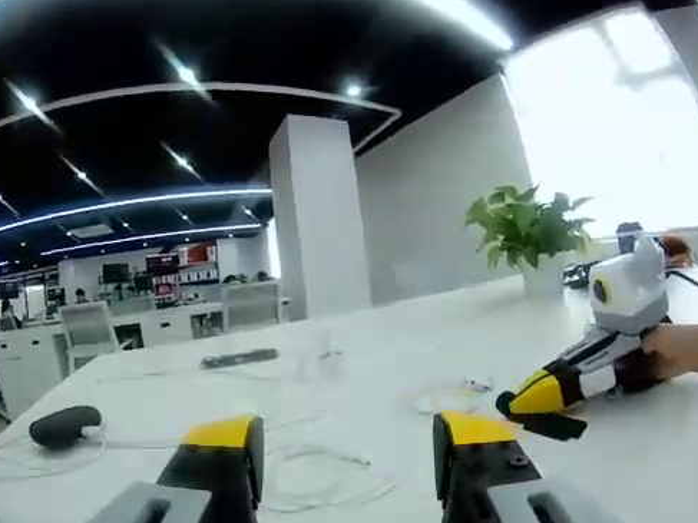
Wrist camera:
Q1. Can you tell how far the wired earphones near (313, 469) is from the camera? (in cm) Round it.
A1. Roughly 18 cm from the viewpoint.

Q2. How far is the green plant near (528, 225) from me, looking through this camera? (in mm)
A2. Its depth is about 699 mm.

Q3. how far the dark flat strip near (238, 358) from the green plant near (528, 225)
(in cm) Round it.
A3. About 75 cm, straight-line.

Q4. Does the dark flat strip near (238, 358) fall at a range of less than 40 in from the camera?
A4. Yep

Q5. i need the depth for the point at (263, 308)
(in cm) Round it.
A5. 199 cm from the camera.

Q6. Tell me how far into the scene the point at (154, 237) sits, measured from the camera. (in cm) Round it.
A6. 443 cm or so.

